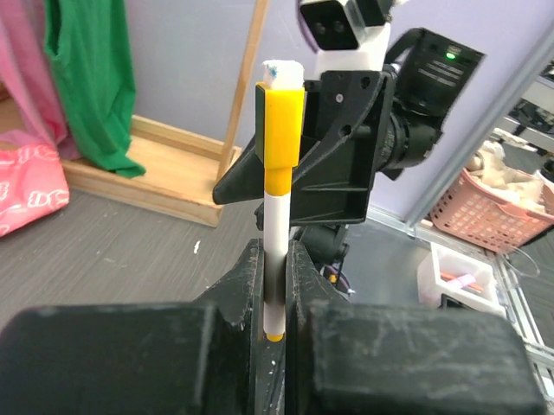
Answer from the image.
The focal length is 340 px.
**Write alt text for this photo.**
A black robot gripper holds a white and yellow pen-like object upright near a wooden rack with pink and green cloths.

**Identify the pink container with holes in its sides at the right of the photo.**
It is a plastic basket with some pale items inside.

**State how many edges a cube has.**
A cube has twelve edges.

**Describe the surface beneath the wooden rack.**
The wooden rack stands on a flat grey surface with a faint wood-like grain.

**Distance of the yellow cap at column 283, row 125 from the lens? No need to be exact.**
0.10 meters

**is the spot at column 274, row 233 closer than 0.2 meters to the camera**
yes

